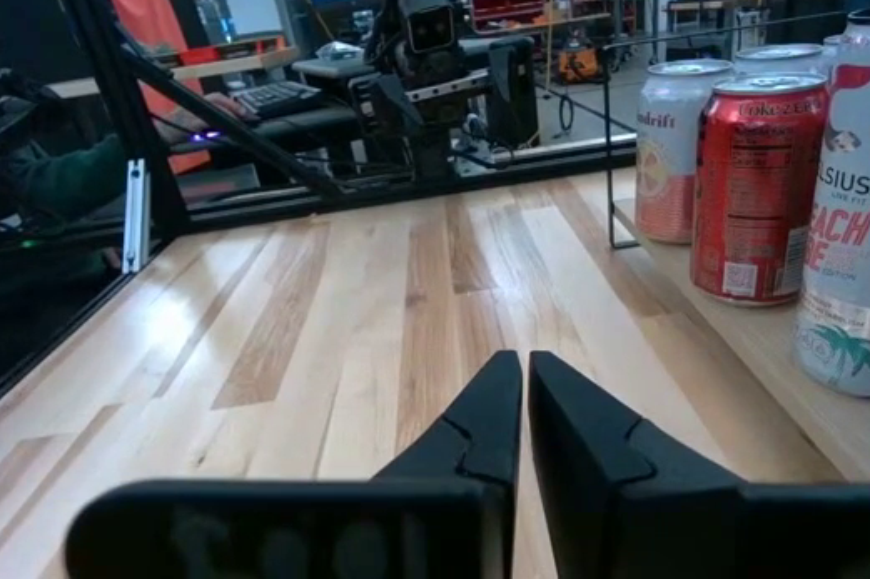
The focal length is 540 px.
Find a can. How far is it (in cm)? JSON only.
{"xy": [762, 117], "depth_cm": 26.5}
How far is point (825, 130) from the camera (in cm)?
21.5
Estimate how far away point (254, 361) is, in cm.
42.3
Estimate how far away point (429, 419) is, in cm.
33.6
